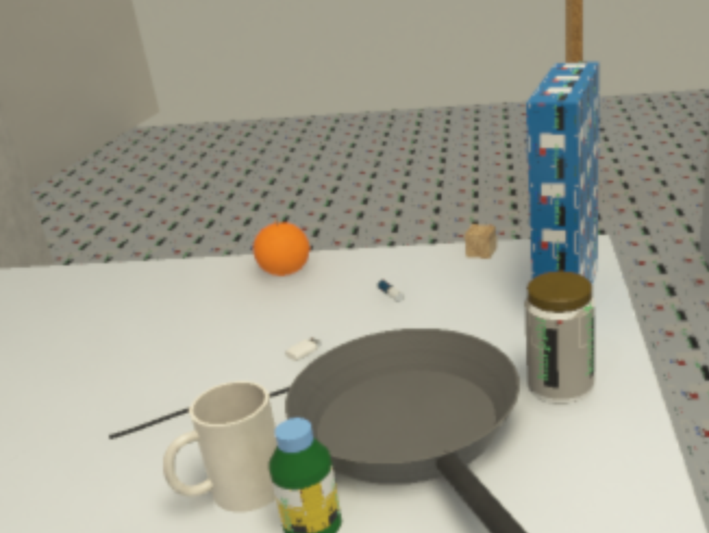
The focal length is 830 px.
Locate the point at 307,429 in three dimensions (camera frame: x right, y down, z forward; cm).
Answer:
(-3.8, 13.8, 69.5)

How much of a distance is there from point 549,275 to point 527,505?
244 mm

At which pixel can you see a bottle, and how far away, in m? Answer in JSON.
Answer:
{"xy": [303, 486], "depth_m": 0.693}

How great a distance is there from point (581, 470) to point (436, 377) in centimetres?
22.0

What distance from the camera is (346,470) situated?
2.566 ft

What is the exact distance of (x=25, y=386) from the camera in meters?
1.039

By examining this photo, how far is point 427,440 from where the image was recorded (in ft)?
2.702

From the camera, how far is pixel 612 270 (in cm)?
110.6

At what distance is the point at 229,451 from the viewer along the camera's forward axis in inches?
29.32

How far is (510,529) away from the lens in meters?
0.606

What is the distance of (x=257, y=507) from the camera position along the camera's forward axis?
775 millimetres

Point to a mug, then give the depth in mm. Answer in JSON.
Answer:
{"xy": [229, 447], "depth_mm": 743}

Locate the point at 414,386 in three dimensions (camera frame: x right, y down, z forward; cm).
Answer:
(6.7, 13.5, 91.5)

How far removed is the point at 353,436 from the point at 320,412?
5.6cm

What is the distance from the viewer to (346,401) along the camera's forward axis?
906 mm

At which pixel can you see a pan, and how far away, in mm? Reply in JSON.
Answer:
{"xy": [416, 416], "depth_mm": 863}

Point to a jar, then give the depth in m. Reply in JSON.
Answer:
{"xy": [560, 338], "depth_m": 0.810}
